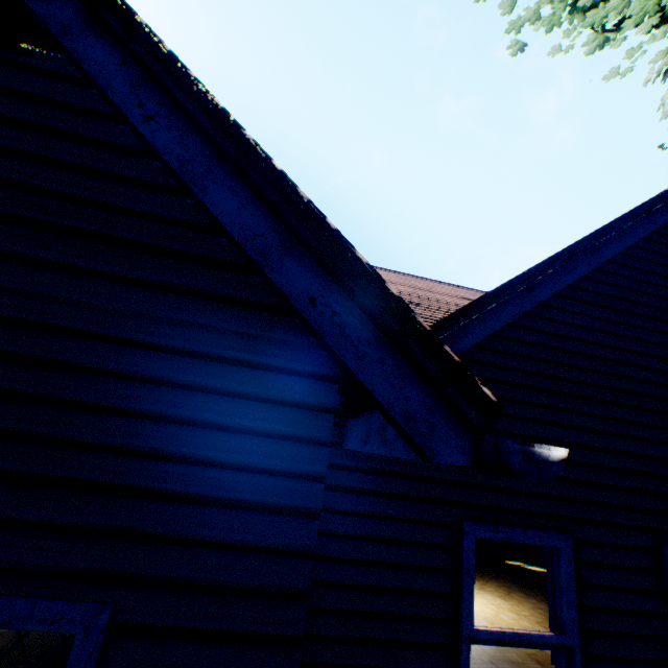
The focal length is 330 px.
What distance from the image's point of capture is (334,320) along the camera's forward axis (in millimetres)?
1358

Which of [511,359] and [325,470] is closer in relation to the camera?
[325,470]

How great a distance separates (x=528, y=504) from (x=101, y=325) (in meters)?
3.57

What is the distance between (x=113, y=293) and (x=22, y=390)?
23.0 inches

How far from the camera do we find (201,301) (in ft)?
5.94

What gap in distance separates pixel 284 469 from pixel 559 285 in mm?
3166

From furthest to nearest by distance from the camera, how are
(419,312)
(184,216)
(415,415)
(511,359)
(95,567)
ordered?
(419,312) > (511,359) > (184,216) > (95,567) > (415,415)

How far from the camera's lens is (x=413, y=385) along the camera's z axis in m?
1.34

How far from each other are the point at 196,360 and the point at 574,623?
3634 millimetres

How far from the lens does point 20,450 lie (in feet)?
4.82

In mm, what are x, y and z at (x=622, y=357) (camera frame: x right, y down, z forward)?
(3181, 259, 3682)

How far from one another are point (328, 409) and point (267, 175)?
115cm

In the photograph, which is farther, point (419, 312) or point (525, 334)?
point (419, 312)

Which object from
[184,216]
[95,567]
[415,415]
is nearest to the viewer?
[415,415]

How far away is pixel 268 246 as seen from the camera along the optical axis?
1.40 meters

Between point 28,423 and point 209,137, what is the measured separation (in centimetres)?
151

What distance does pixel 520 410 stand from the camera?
326cm

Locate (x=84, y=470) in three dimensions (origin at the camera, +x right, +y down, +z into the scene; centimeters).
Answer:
(-112, 61, 149)

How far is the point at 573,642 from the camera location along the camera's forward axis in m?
2.70

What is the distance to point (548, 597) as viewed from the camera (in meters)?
8.98

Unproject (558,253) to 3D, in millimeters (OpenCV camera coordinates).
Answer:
(2208, -794, 3279)

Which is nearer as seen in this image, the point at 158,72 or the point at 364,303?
the point at 364,303

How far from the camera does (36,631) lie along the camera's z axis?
4633 millimetres
